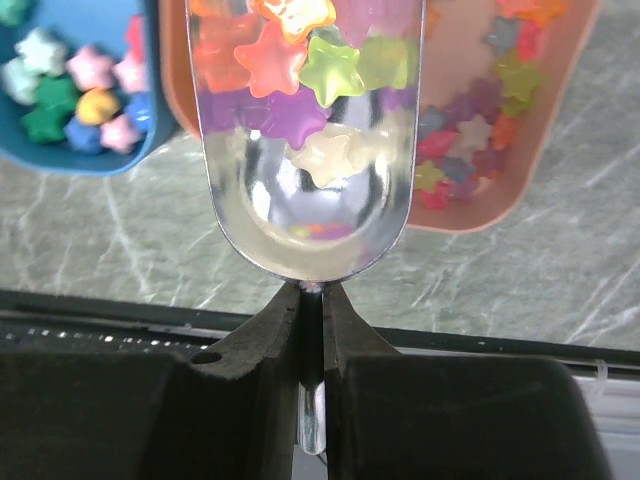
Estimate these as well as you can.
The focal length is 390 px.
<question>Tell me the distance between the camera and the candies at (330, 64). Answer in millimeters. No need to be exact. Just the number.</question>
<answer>95</answer>
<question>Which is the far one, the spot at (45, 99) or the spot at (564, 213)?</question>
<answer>spot at (564, 213)</answer>
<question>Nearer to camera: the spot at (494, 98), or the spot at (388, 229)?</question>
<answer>spot at (388, 229)</answer>
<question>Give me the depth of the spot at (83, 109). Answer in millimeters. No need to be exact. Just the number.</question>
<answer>224</answer>
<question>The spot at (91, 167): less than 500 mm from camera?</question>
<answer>yep</answer>
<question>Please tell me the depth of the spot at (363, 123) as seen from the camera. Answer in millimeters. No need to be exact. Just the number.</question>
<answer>102</answer>
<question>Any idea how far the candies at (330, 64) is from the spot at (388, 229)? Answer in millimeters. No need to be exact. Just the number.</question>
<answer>48</answer>
